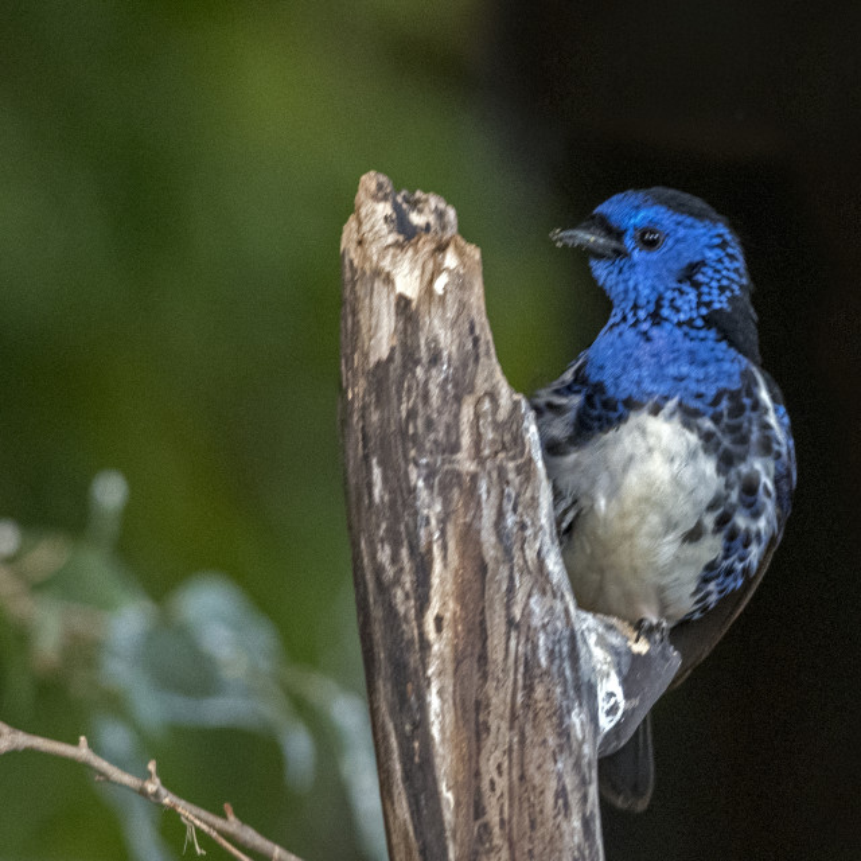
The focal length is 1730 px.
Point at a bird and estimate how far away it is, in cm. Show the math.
Position in the image: (666, 440)
Opposite edges: (645, 806), (671, 193)
Apparent span = √((671 − 645)² + (806 − 193)²) = 614 px
True span ≈ 12.3 cm
Depth = focal length × true span / apparent span = 1730 × 12.3 / 614 = 34.7 cm
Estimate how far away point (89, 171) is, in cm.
45.4
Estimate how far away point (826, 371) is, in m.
0.446
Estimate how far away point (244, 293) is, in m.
0.464
